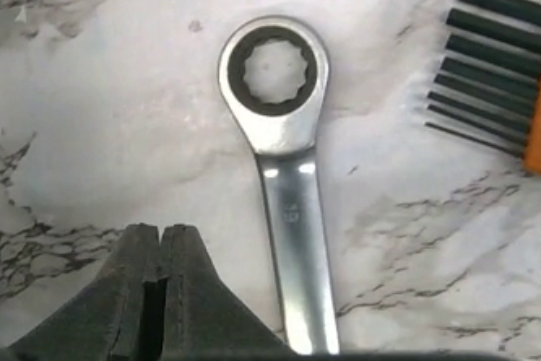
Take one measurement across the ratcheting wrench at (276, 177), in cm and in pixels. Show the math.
Physical span ≈ 10.1 cm
Endpoints: (272, 15), (281, 322)
Apparent span = √((281 - 272)² + (322 - 15)²) = 307 px
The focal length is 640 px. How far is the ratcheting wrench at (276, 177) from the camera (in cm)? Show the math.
Distance = focal length · physical span / apparent span = 640 · 10.1 / 307 = 21.1 cm
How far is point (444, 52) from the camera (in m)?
0.199
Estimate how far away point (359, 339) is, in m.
0.213
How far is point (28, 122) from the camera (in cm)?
23.6
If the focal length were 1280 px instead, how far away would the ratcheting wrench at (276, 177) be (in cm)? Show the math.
Distance = focal length · physical span / apparent span = 1280 · 10.1 / 307 = 42.1 cm
